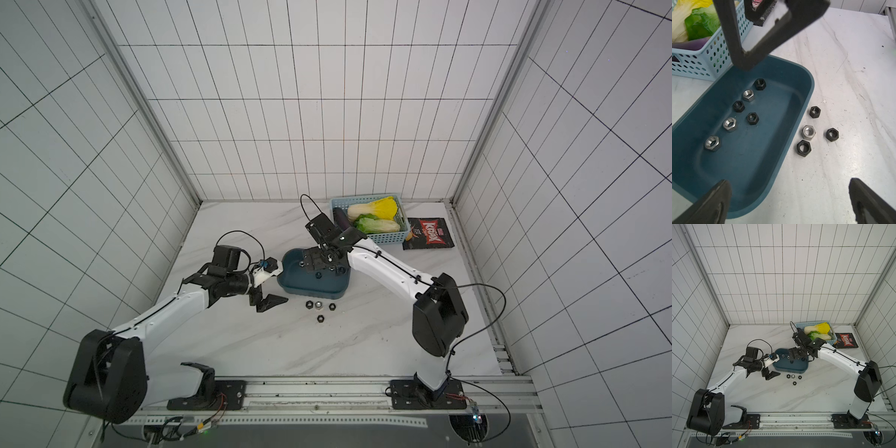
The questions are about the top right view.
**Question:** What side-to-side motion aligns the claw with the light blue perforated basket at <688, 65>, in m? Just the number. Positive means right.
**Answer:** -0.203

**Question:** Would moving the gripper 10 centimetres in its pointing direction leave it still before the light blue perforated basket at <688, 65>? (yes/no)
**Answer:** yes

